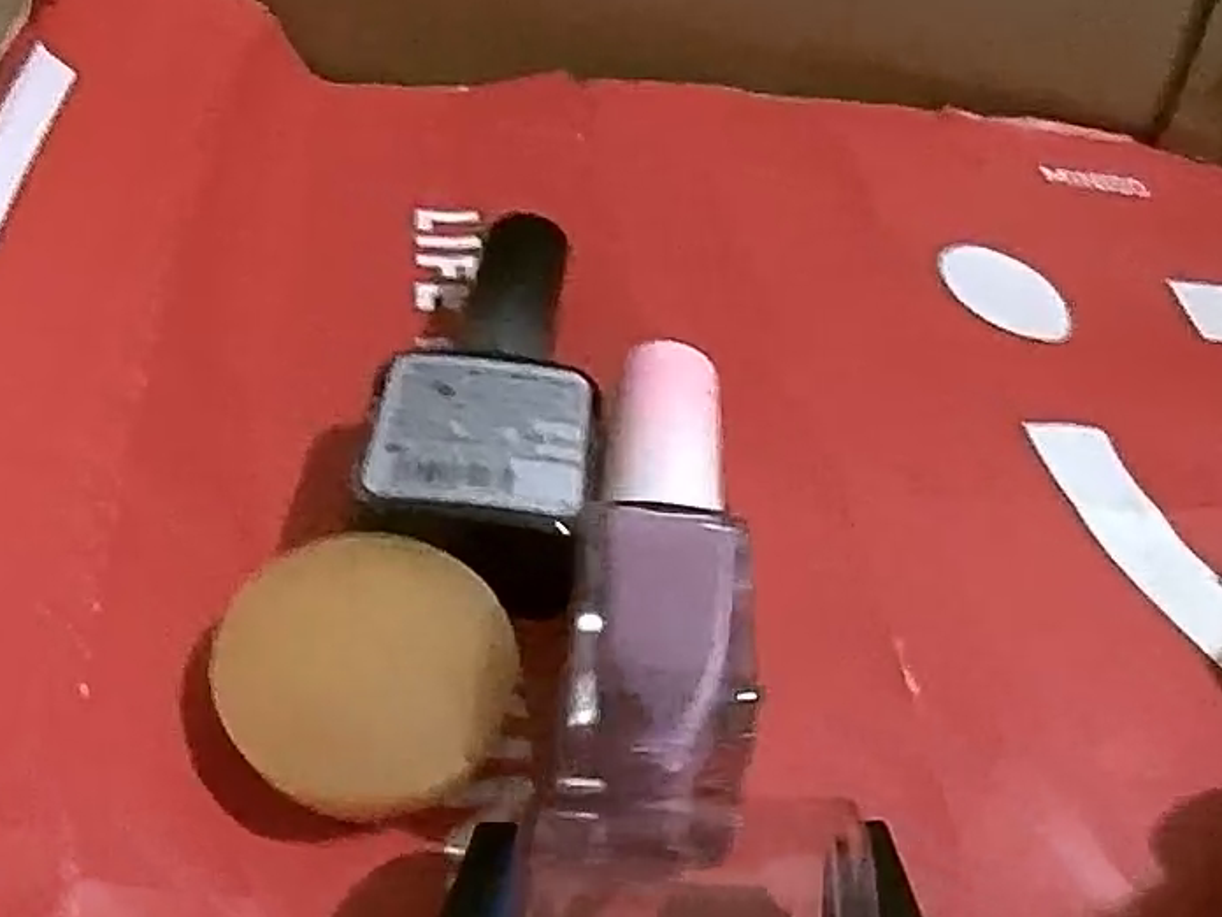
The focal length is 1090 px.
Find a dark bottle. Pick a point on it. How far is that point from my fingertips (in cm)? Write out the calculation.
Where the fingertips would meet: at (671, 863), depth ≈ 13.1 cm
Dark bottle: at (483, 429), depth ≈ 14.7 cm
Ahead = object depth - fingertip depth = 14.7 - 13.1 = 1.6 cm
Right of the fingertips ≈ -2.6 cm
Down from the fingertips ≈ -5.6 cm
Straight-line distance = sqrt(ahead^2 + right^2 + down^2) = sqrt(1.6^2 + (-2.6)^2 + (-5.6)^2) = 6.4 cm
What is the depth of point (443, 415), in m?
0.147
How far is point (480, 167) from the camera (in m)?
0.221
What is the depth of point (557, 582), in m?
0.145
